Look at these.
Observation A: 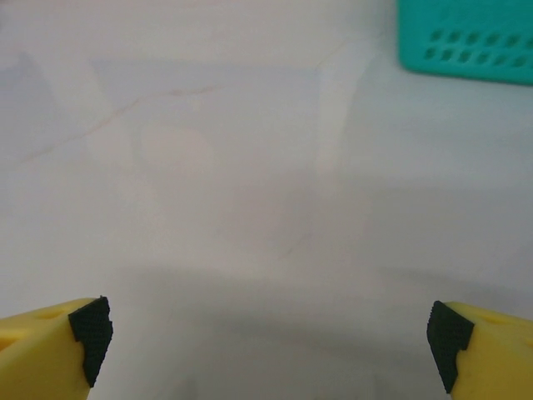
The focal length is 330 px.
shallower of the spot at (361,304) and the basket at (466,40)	the spot at (361,304)
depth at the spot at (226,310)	137 mm
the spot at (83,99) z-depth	247 mm
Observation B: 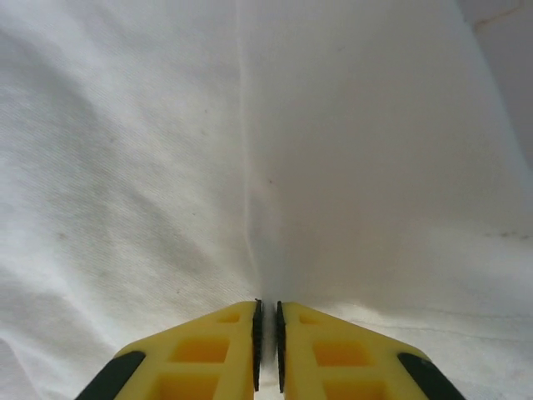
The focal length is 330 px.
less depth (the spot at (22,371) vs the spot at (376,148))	the spot at (376,148)
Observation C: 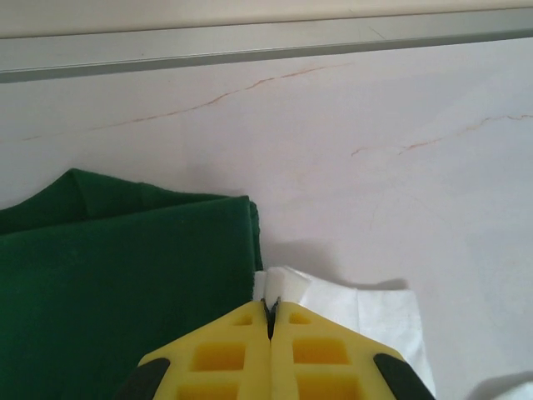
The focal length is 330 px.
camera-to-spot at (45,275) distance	138 mm
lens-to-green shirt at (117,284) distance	145 mm
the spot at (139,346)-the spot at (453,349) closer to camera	the spot at (139,346)
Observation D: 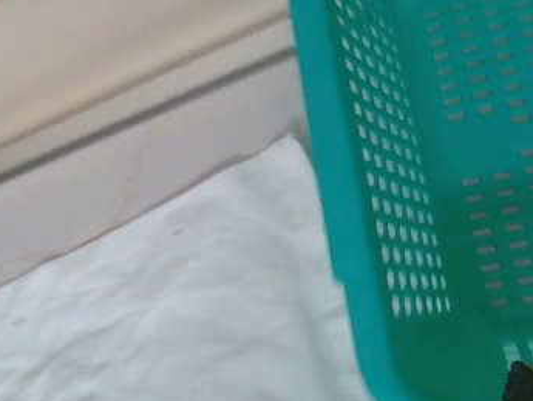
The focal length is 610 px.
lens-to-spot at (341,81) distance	254 mm
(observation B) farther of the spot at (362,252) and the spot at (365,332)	the spot at (362,252)
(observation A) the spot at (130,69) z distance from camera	274 mm
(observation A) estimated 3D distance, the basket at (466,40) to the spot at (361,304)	179 mm
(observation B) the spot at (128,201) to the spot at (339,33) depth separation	28 mm
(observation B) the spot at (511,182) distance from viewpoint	81 mm
